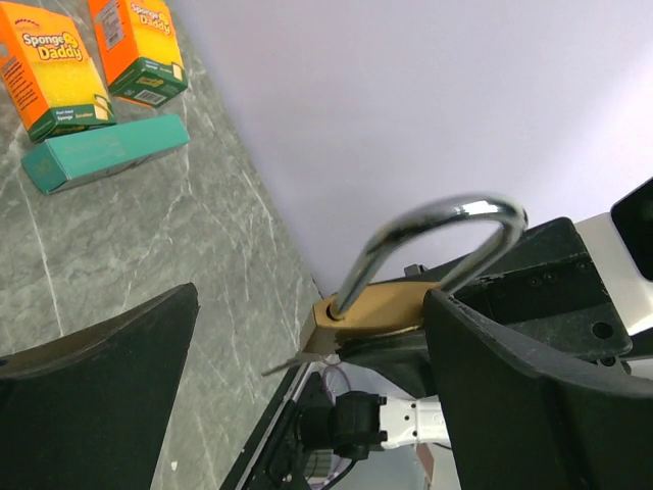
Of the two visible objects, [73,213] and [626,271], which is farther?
[73,213]

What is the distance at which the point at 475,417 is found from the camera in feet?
0.313

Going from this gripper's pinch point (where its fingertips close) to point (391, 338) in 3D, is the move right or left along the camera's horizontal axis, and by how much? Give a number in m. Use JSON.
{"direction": "right", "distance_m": 0.033}

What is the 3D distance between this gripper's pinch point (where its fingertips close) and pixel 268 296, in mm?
522

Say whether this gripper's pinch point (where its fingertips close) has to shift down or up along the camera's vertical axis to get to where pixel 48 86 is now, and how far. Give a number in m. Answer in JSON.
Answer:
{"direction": "up", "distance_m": 0.171}

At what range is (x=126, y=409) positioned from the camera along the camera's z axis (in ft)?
0.320

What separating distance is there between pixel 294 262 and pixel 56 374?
685 mm

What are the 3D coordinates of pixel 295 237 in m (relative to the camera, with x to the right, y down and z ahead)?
(-0.060, -0.020, 0.800)

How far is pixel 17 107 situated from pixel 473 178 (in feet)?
2.016

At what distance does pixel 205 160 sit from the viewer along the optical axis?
61.3 cm

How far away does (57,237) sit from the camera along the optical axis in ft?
1.288

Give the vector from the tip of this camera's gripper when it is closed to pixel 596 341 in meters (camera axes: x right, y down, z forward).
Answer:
(0.120, 0.022, 0.017)

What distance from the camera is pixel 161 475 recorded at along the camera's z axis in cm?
42.0

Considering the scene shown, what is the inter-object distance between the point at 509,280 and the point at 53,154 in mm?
391

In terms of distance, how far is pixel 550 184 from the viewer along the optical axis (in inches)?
24.84

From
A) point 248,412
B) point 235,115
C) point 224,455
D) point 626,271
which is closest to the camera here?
point 626,271

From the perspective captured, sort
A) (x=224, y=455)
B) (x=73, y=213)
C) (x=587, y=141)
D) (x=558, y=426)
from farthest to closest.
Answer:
1. (x=587, y=141)
2. (x=224, y=455)
3. (x=73, y=213)
4. (x=558, y=426)

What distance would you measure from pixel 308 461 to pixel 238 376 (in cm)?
19.2

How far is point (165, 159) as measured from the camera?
1.782 ft

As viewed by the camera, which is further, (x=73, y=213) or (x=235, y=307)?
(x=235, y=307)

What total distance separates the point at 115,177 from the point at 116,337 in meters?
0.436

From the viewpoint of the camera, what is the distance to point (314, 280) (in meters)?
0.844

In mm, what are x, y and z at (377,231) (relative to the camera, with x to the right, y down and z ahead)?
(98, -31, 760)

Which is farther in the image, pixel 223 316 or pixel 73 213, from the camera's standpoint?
pixel 223 316

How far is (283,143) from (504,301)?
1.994 feet

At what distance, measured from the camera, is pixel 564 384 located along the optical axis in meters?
0.062

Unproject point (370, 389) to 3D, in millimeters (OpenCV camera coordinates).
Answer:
(101, 314, 884)
